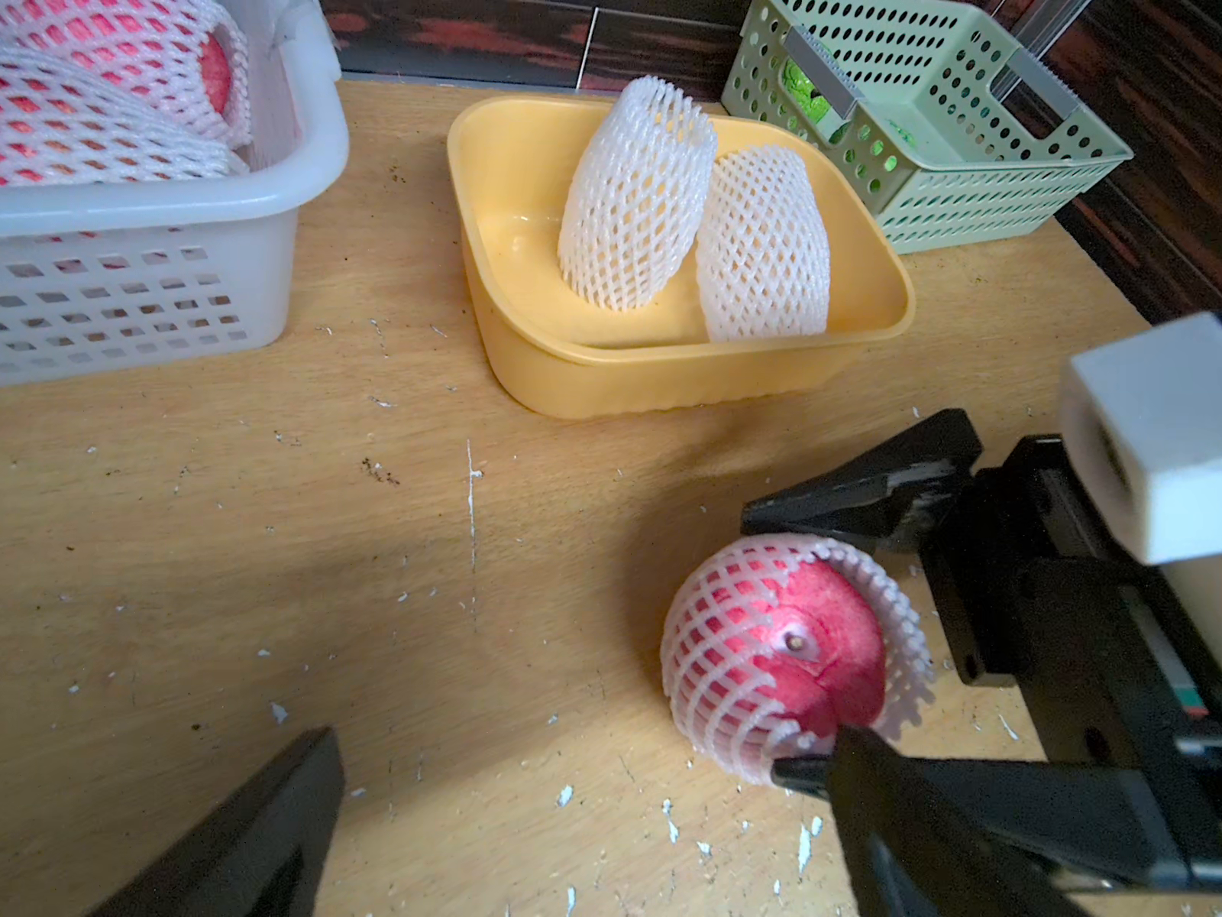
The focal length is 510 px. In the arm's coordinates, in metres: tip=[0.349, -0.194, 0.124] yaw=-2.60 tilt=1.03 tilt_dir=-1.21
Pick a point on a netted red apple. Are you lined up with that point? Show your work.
Netted red apple: at (803, 659)
Spot straight below the gripper: (490, 774)
Gap right in the picture ≈ 0.083 m
Gap up in the picture ≈ 0.027 m
Picture right, in the arm's axes = (cos(yaw), sin(yaw)) = (cos(-2.60), sin(-2.60)) = (-0.857, -0.516)
Picture up, in the arm's axes = (-sin(yaw), cos(yaw)) = (0.516, -0.857)
Move = gap right × picture right + gap up × picture up = 0.083 × (-0.857, -0.516) + 0.027 × (0.516, -0.857) = (-0.057, -0.066) m
Target = tip + move = (0.349, -0.194) + (-0.057, -0.066) = (0.292, -0.260) m
Length of the move = √((-0.057)² + (-0.066)²) = 0.087 m
Lined up (within 0.02 m)? 0.087 ≥ 0.02, so no
